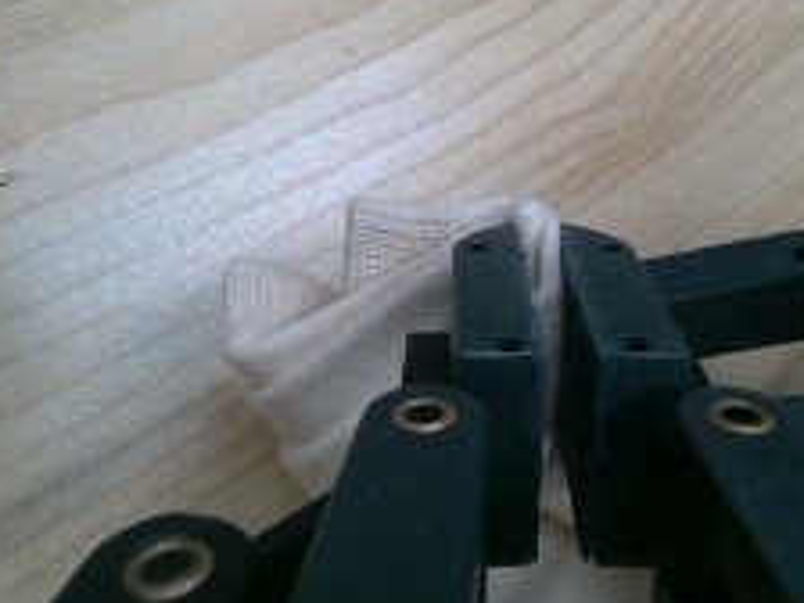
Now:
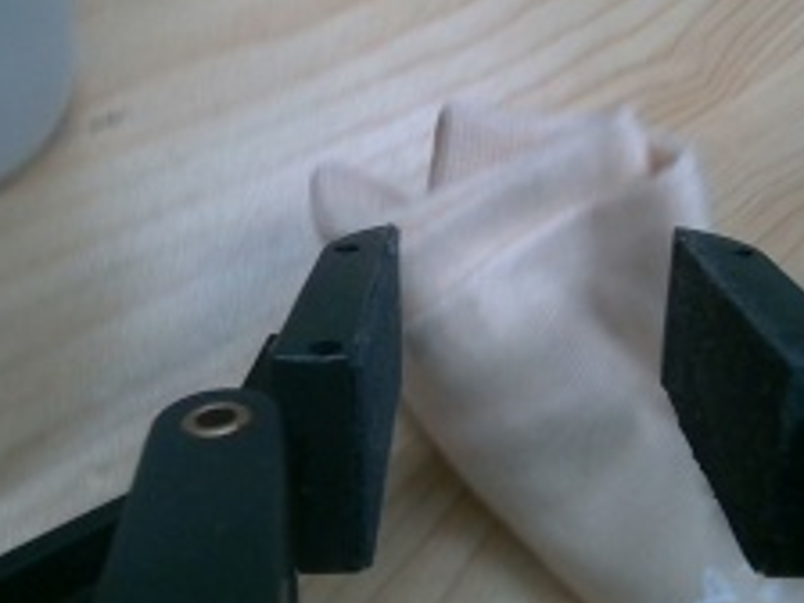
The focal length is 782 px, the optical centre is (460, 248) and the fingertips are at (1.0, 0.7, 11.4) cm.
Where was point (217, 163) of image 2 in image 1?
[122, 233]
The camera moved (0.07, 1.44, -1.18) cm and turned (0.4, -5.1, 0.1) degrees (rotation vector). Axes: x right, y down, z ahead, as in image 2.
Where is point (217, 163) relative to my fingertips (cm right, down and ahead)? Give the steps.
Match in image 1: (122, 233)
Lens distortion: small
With the camera's turn undone = (122, 233) rotated by (-0.4, 5.1, -0.1) degrees = (202, 239)
Parallax in y = 239 - 163 = 76 px
Pixels from centre = 239 - 248 = -9 px
Depth = (focal length * move down - pixels from centre * move ahead) / parallax = (782 * 1.44 - (-9) * (-1.18)) / 76 = (1126.08 - 10.62) / 76 = 1115.46 / 76 = 14.7 cm
Right of the camera = (x - centre x) * depth / focal length = (217 - 460) * 14.7 / 782 = -4.6 cm
Down from the camera = (y - centre y) * depth / focal length = (163 - 248) * 14.7 / 782 = -1.6 cm
From the fingertips = (right, down, depth) - fingertips = (-4.6, -1.6, 14.7) - (1.0, 0.7, 11.4) = (-5.6, -2.3, 3.3) cm
Between the fingers? no
